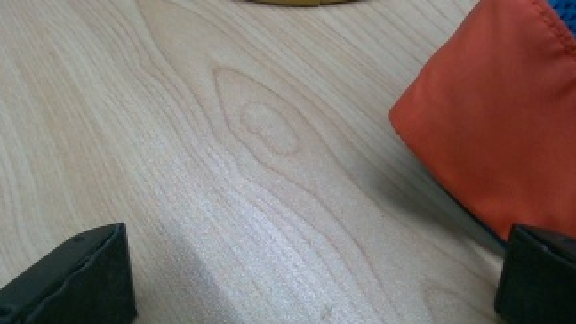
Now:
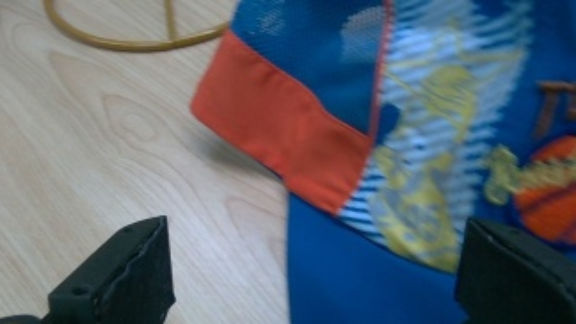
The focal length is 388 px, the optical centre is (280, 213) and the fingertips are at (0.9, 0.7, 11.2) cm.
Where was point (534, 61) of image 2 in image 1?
out of view
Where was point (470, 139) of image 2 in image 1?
out of view
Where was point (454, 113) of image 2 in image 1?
out of view
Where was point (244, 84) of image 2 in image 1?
[521, 94]
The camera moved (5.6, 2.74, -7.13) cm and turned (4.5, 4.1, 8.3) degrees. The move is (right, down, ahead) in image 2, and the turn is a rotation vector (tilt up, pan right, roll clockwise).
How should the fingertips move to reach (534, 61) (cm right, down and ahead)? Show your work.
Match in image 1: out of view, so can't triangulate
Estimated depth ≈ 9.8 cm
Right of the camera = (x − centre x) × depth / focal length = (534 − 280) × 9.8 / 388 = 6.4 cm
Down from the camera = (y − centre y) × depth / focal length = (61 − 213) × 9.8 / 388 = -3.8 cm
Offset = (right, down, depth) − fingertips = (6.4, -3.8, 9.8) − (0.9, 0.7, 11.2) = (5.5, -4.5, -1.4) cm
Between the fingers? no
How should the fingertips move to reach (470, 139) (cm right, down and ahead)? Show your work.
Match in image 1: out of view, so can't triangulate
Estimated depth ≈ 10.8 cm
Right of the camera = (x − centre x) × depth / focal length = (470 − 280) × 10.8 / 388 = 5.3 cm
Down from the camera = (y − centre y) × depth / focal length = (139 − 213) × 10.8 / 388 = -2.1 cm
Offset = (right, down, depth) − fingertips = (5.3, -2.1, 10.8) − (0.9, 0.7, 11.2) = (4.4, -2.8, -0.4) cm
Between the fingers? no
